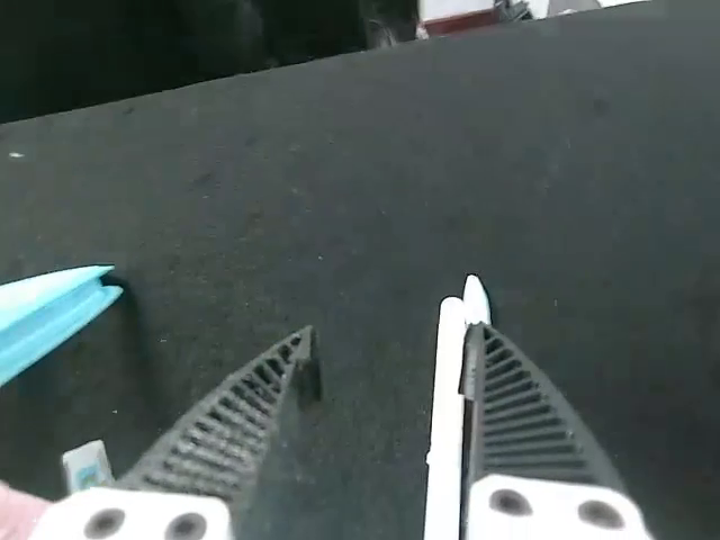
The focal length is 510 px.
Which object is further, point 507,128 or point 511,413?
point 507,128

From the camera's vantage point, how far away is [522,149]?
305mm

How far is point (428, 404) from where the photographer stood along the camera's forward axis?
0.741 ft

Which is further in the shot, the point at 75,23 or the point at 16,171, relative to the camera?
the point at 75,23

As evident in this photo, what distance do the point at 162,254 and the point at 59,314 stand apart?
0.064 m

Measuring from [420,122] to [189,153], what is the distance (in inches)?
6.19

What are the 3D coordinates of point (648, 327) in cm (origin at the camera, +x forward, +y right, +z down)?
(23.1, 13.3, 2.8)

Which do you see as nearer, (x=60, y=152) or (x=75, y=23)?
(x=60, y=152)

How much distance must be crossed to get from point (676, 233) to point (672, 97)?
106 millimetres

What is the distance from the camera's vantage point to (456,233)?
27.8cm

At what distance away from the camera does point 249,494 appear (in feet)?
0.264

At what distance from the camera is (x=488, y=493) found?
0.247 feet

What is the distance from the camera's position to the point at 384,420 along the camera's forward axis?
225mm

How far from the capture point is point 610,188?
27.9 centimetres

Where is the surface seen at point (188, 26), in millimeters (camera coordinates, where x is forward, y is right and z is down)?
(579, -187, -271)

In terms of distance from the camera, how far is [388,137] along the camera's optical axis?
0.328 m

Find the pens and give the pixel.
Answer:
(449, 384)

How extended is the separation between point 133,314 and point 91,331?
23 millimetres
